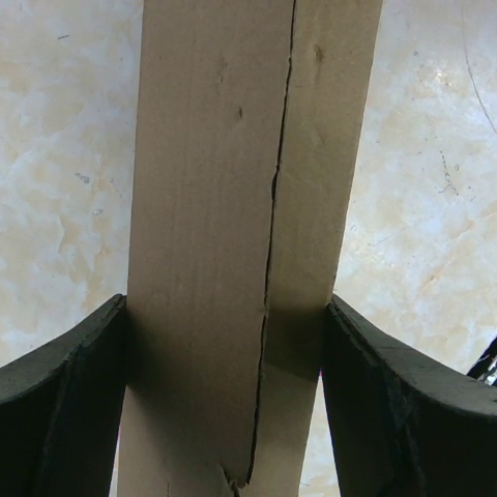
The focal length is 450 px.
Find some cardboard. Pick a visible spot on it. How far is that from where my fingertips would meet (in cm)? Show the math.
Where the fingertips would meet: pixel (225, 306), depth ~ 14.9 cm
Cardboard: pixel (250, 124), depth ~ 10.5 cm
Ahead = object depth - fingertip depth = 10.5 - 14.9 = -4.4 cm
Right of the fingertips ~ 0.6 cm
Down from the fingertips ~ -4.8 cm
Total distance = sqrt(ahead**2 + right**2 + down**2) = sqrt((-4.4)**2 + 0.6**2 + (-4.8)**2) = 6.5 cm
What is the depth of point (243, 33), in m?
0.104
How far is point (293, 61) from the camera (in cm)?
10.3
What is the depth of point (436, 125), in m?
0.288
